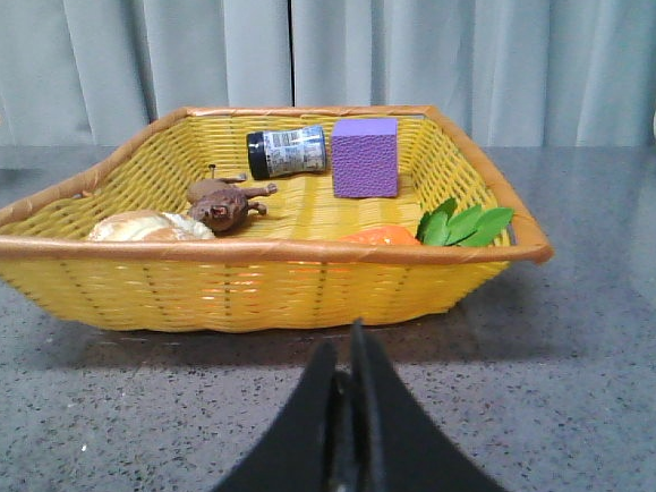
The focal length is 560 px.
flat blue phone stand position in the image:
not in view
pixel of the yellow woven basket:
(262, 279)
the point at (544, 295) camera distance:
35.9 cm
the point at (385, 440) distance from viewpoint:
7.4 cm
